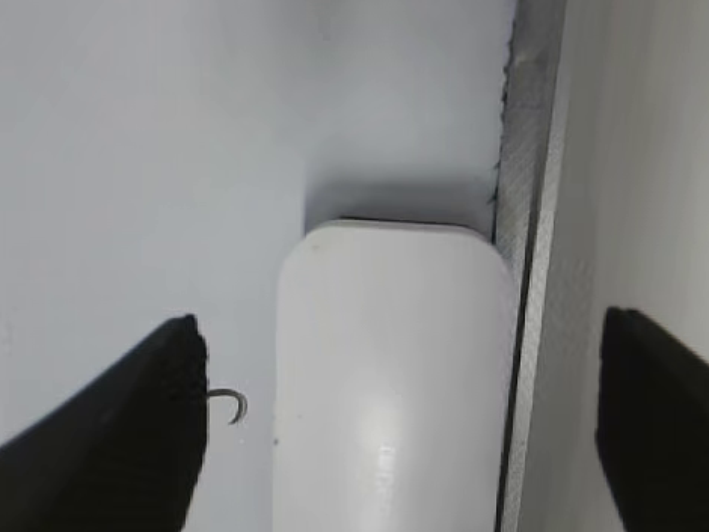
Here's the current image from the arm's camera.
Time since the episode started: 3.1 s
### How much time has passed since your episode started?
3.1 seconds have passed since the episode started.

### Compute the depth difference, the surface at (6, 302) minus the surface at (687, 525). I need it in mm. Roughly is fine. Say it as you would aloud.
one hundred forty-eight millimetres

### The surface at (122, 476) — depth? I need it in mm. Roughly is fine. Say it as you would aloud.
ninety-two millimetres

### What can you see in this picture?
A smooth white object with rounded corners sits on a pale surface beside a grey metallic-looking strip, with a small dark curved mark nearby and dark blurry shapes at the left and right edges.

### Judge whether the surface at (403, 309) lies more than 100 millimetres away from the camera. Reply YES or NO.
YES

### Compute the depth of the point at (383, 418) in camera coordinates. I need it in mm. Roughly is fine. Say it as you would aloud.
two hundred eight millimetres

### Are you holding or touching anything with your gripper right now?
No, your gripper doesn't appear to be holding anything; the dark fingers are apart with a gap around the white object.

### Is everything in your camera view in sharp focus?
No, the image is rather soft, and the dark shapes at the sides are especially blurry.

